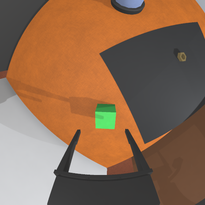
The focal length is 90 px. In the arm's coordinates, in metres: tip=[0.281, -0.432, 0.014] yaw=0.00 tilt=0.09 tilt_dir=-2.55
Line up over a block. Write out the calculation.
Block: pixel (105, 116)
Going straight down, the gripper lands at: (103, 122)
Gap right in the picture ≈ 0.005 m
Gap up in the picture ≈ 0.015 m
Picture right, in the arm's axes = (cos(yaw), sin(yaw)) = (cos(0.00), sin(0.00)) = (1.000, 0.000)
Picture up, in the arm's axes = (-sin(yaw), cos(yaw)) = (0.000, 1.000)
Move = gap right × picture right + gap up × picture up = 0.005 × (1.000, 0.000) + 0.015 × (0.000, 1.000) = (0.005, 0.015) m
New position = tip + move = (0.281, -0.432) + (0.005, 0.015) = (0.286, -0.417) m
Length of the move = √(0.005² + 0.015²) = 0.016 m
Lined up to begin with (within 0.02 m)? 0.016 < 0.02, so yes
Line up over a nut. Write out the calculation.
Nut: pixel (183, 56)
Going straight down, the gripper lands at: (103, 122)
Gap right in the picture ≈ 0.234 m
Gap up in the picture ≈ 0.180 m
Picture right, in the arm's axes = (cos(yaw), sin(yaw)) = (cos(0.00), sin(0.00)) = (1.000, 0.000)
Picture up, in the arm's axes = (-sin(yaw), cos(yaw)) = (0.000, 1.000)
Move = gap right × picture right + gap up × picture up = 0.234 × (1.000, 0.000) + 0.180 × (0.000, 1.000) = (0.234, 0.180) m
New position = tip + move = (0.281, -0.432) + (0.234, 0.180) = (0.515, -0.252) m
Length of the move = √(0.234² + 0.180²) = 0.295 m
Lined up to begin with (within 0.02 m)? 0.295 ≥ 0.02, so no
